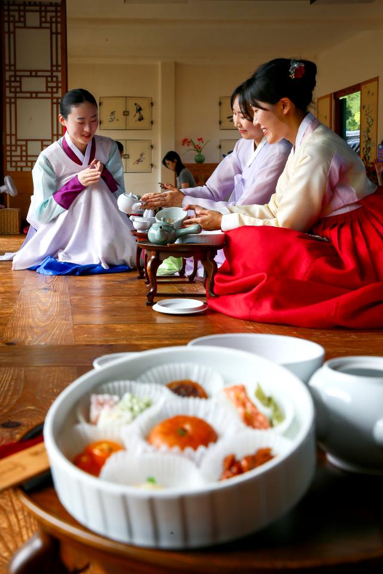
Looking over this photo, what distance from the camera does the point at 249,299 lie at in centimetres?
274

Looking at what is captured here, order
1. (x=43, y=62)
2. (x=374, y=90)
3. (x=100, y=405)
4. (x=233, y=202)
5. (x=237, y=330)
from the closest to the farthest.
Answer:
(x=100, y=405) → (x=237, y=330) → (x=233, y=202) → (x=43, y=62) → (x=374, y=90)

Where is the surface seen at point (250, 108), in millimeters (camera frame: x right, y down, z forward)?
(350, -1059, 3648)

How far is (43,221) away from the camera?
4.76 metres

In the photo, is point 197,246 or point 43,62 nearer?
point 197,246

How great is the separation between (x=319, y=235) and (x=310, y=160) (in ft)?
1.21

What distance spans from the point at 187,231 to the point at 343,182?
80 centimetres

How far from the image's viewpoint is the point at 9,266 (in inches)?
191

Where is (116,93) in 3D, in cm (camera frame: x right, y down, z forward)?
(-144, -371, 1180)

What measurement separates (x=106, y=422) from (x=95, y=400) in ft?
0.13

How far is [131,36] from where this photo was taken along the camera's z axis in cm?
973

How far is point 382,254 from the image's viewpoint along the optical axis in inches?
107

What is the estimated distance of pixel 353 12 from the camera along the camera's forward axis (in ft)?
27.4

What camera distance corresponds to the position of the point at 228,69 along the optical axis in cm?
1183

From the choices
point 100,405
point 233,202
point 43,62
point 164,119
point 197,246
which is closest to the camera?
point 100,405

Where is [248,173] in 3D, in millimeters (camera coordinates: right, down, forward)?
(369, -733, 3963)

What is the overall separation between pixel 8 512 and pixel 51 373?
85 cm

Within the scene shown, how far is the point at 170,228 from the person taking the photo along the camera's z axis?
10.2ft

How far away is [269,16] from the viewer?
8414 mm

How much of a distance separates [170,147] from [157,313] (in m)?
9.37

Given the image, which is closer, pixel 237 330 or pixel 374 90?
pixel 237 330

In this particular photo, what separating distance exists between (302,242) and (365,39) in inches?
315

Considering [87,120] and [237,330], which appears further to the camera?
[87,120]
